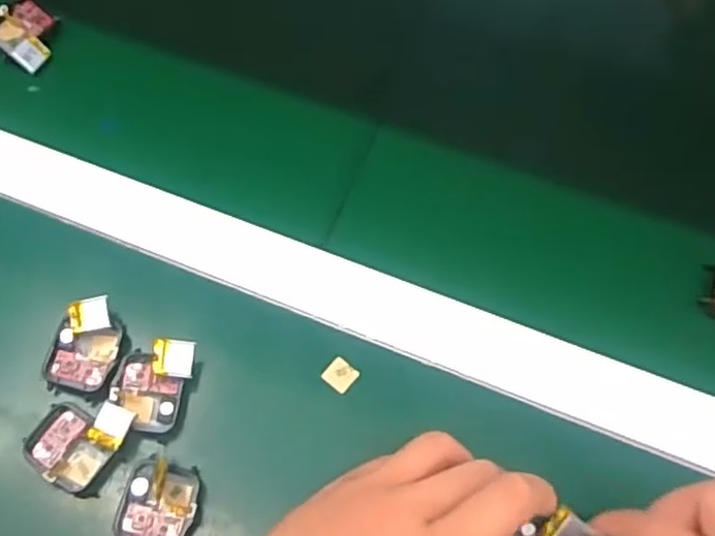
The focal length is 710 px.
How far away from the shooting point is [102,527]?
1.138 feet

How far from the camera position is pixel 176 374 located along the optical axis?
0.363 metres

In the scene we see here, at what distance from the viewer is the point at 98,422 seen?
348 mm

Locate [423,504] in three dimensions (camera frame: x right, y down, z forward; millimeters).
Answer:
(27, 102, 301)

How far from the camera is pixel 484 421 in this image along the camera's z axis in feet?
1.795

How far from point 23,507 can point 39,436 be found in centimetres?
3.7

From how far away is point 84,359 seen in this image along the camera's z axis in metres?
0.374

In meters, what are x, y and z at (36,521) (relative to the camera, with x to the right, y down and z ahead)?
(-0.164, 0.130, 0.333)

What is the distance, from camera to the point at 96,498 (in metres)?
0.349

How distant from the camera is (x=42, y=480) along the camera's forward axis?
13.37 inches

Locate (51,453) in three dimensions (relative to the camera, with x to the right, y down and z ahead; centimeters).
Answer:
(-16.2, 9.9, 34.9)

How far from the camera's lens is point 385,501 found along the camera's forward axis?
1.007 feet

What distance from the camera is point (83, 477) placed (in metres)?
0.346
